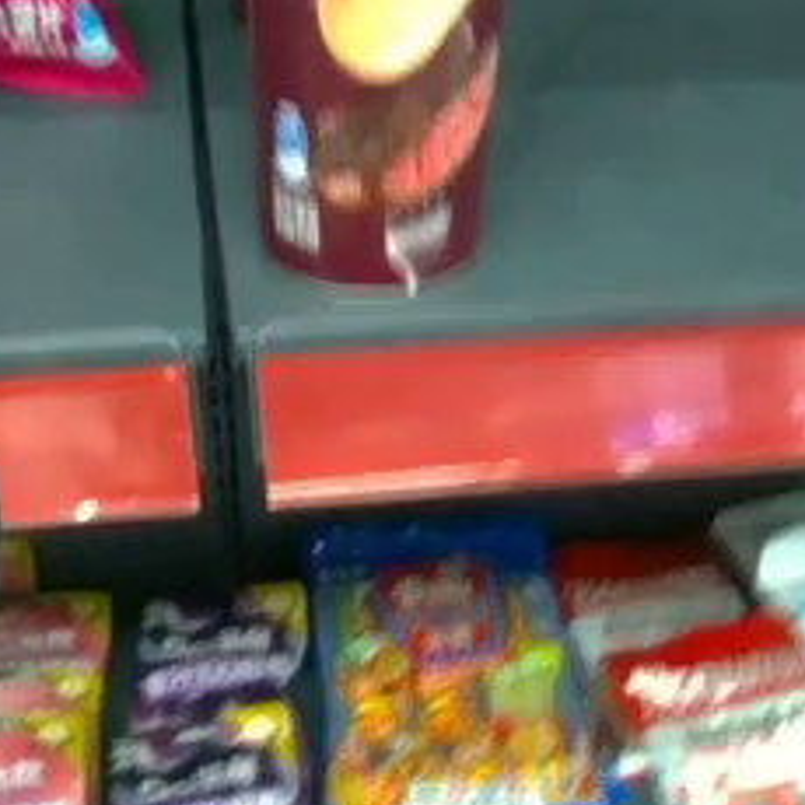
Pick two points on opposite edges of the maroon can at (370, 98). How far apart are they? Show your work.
True size ≈ 6.1 cm
Edges: (253, 98), (491, 98)
Size in pixels = 491 − 253 = 238 px
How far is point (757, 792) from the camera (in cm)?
66.4
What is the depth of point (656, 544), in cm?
79.1
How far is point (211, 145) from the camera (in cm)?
38.5
